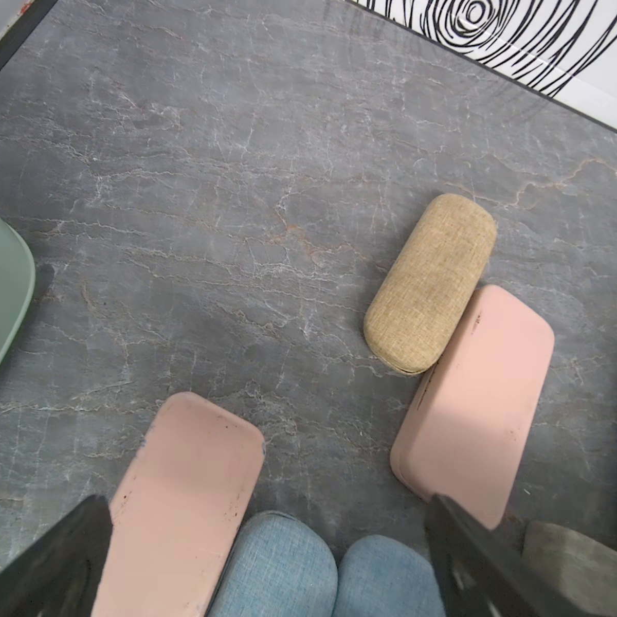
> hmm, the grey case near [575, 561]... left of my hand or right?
right
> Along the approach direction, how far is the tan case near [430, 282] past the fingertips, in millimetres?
177
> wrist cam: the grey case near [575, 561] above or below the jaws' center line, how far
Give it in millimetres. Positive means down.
+141
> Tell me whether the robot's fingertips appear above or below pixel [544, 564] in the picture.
Above
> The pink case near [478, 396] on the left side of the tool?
Nope
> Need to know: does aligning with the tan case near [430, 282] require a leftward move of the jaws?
Nope
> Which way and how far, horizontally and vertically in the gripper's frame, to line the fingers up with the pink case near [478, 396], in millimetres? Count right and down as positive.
[+146, +70]
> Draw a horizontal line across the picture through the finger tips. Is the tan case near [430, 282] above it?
Yep
